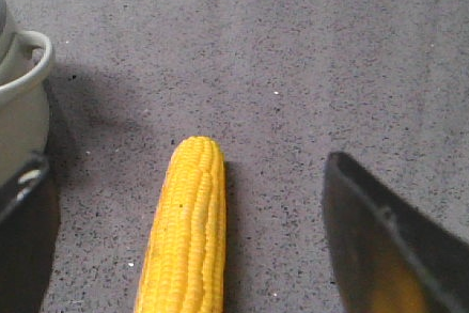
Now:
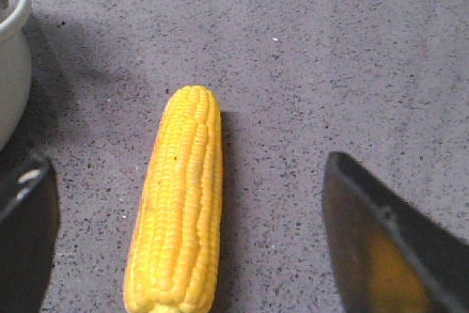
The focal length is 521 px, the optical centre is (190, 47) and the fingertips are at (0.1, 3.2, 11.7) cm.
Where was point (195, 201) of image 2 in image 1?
[200, 247]
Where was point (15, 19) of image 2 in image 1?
[41, 69]
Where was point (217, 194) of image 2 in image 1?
[221, 242]
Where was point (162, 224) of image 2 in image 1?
[168, 269]
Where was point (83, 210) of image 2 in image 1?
[91, 258]
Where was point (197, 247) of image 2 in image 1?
[201, 291]
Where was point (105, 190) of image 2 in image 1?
[112, 238]
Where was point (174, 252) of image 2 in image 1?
[180, 296]
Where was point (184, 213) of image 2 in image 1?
[189, 258]
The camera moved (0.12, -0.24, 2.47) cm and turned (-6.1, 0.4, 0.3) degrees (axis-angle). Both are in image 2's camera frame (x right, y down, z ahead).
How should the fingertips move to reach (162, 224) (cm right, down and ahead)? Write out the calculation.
In image 1: (168, 269)
Lens distortion: small
With the camera's turn undone = (168, 269) rotated by (6.1, -0.4, -0.3) degrees = (166, 206)
Shift in y = 206 - 224 = -18 px
Pixels from centre = 206 - 47 = 159 px
Depth = (focal length * move down - pixels from centre * move ahead) / shift = (521 * (-0.24) - 159 * 2.47) / (-18) = (-125.04 - 392.73) / (-18) = -517.77 / (-18) = 28.8 cm
Right of the camera = (x - centre x) * depth / focal length = (162 - 190) * 28.8 / 521 = -1.5 cm
Down from the camera = (y - centre y) * depth / focal length = (224 - 47) * 28.8 / 521 = 9.8 cm
From the fingertips = (right, down, depth) - fingertips = (-1.5, 9.8, 28.8) - (0.1, 3.2, 11.7) = (-1.6, 6.6, 17.1) cm
Would closing now pinch that exact spot? no
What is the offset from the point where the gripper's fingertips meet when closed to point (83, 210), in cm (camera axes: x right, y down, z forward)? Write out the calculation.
In image 1: (91, 258)
Lens distortion: small, but the point shifts too little to triangulate reliably
Depth by eye ~ 35.1 cm
Right of the camera = (x - centre x) * depth / focal length = (83 - 190) * 35.1 / 521 = -7.2 cm
Down from the camera = (y - centre y) * depth / focal length = (210 - 47) * 35.1 / 521 = 11.0 cm
From the fingertips = (right, down, depth) - fingertips = (-7.2, 11.0, 35.1) - (0.1, 3.2, 11.7) = (-7.3, 7.8, 23.4) cm
Would closing now pinch that exact spot? no
